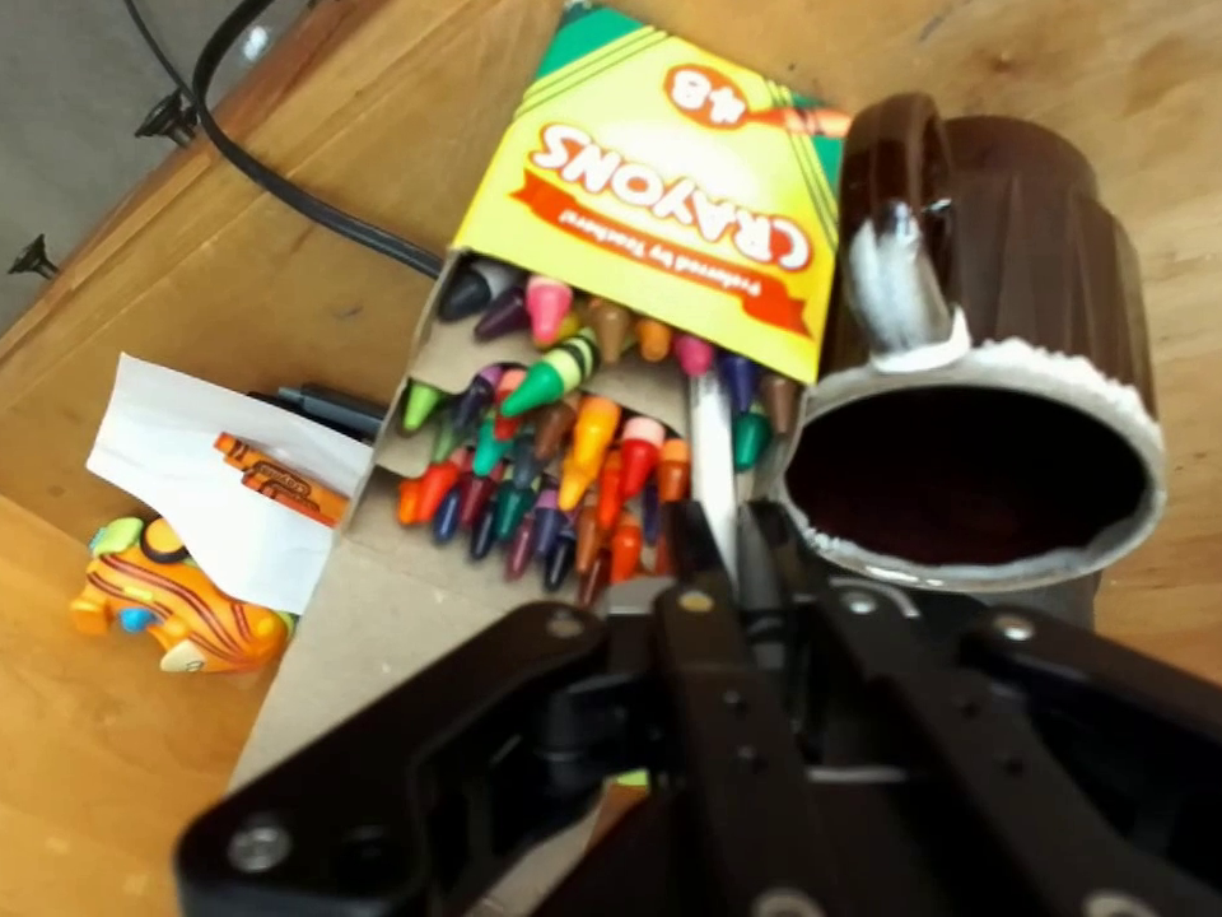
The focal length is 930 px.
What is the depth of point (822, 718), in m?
0.13
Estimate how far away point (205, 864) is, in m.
0.08
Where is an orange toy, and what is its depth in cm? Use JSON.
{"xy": [150, 590], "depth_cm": 52.1}
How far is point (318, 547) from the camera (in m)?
0.49
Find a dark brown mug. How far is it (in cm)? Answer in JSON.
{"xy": [976, 466], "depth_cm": 21.9}
